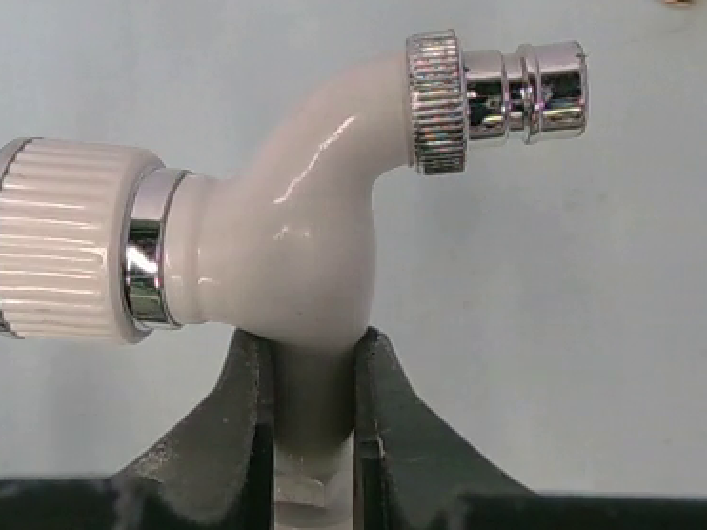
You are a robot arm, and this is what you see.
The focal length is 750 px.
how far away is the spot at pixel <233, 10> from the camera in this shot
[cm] Approximately 42.9 centimetres
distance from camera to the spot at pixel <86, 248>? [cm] Approximately 11.8 centimetres
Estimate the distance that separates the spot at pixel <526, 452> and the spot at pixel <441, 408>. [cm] Approximately 4.3 centimetres
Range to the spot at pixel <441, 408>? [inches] Approximately 13.8 inches
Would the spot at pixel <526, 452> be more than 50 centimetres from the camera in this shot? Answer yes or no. No
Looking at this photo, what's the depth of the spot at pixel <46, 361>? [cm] Approximately 45.2 centimetres
